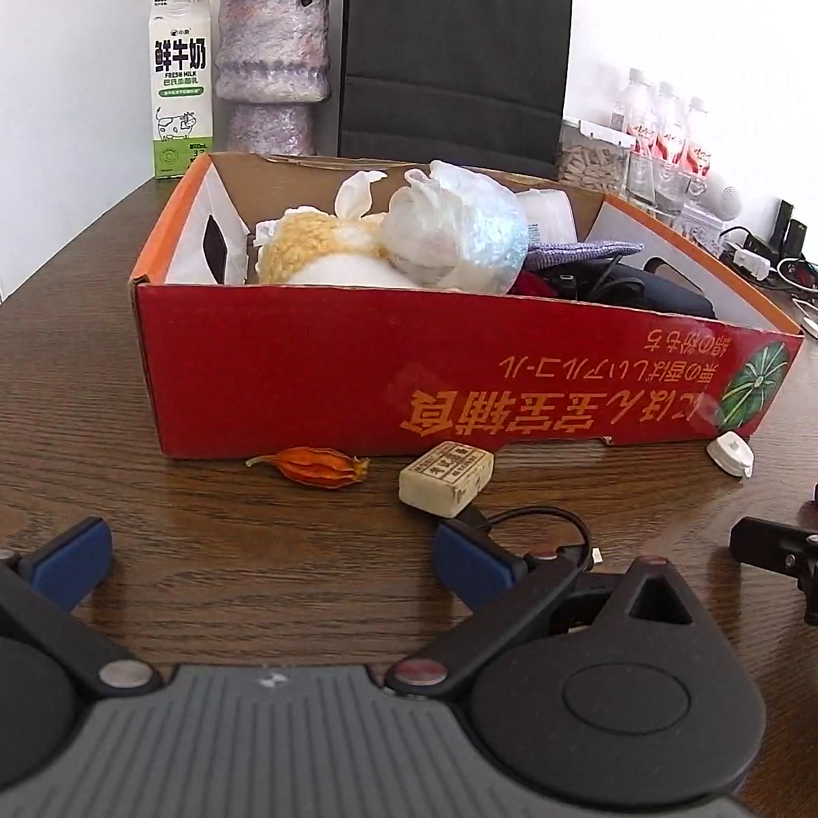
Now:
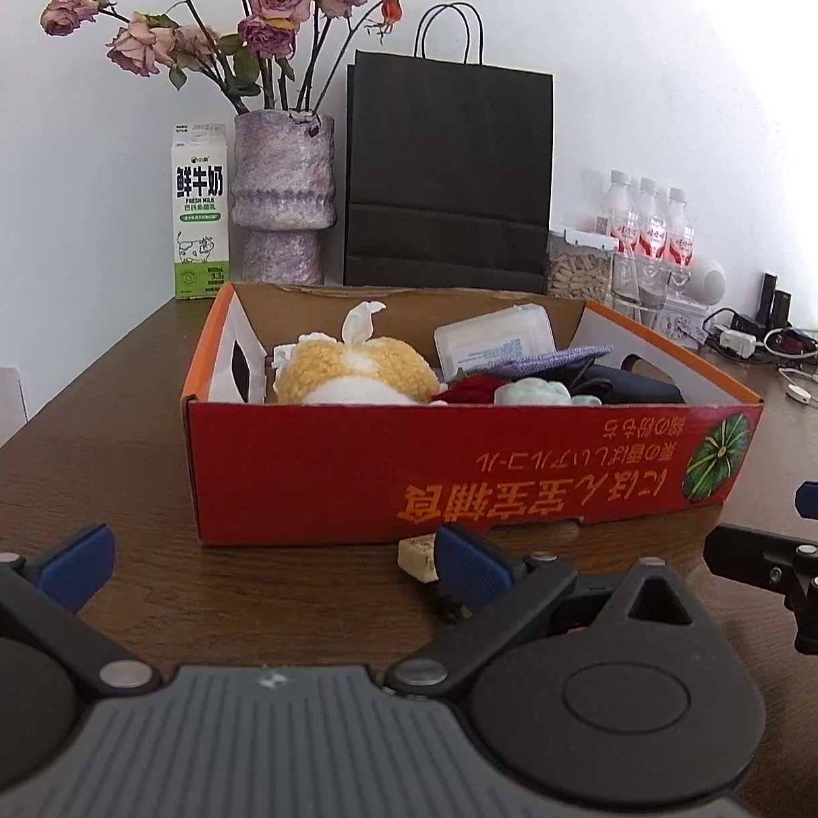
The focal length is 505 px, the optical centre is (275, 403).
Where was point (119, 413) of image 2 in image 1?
[85, 302]
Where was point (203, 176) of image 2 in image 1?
[185, 49]
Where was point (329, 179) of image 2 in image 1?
[323, 51]
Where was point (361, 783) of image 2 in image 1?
on the gripper
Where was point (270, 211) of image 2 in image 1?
[258, 83]
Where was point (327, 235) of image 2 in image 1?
[320, 109]
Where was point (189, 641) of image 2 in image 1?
[154, 582]
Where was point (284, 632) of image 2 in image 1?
[266, 569]
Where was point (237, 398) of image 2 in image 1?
[208, 280]
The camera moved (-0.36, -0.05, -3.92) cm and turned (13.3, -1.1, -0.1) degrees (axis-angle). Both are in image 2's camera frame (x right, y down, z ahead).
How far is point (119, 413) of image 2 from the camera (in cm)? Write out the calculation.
Match in image 1: (85, 302)
Lens distortion: too large to triangulate
Estimated depth ≈ 34.1 cm
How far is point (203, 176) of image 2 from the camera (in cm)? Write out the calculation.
Match in image 1: (185, 49)
Lens distortion: too large to triangulate
Estimated depth ≈ 58.2 cm
